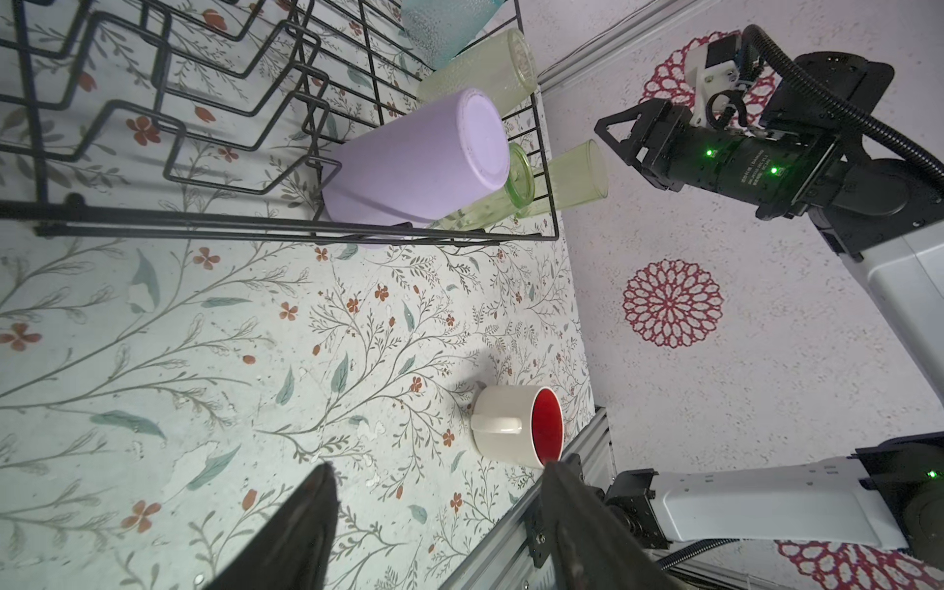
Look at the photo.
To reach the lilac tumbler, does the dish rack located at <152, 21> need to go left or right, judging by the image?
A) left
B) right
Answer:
B) right
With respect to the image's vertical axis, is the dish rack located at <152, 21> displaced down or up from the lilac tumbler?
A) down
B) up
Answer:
B) up
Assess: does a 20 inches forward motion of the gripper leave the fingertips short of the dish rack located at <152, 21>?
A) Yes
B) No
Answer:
B) No
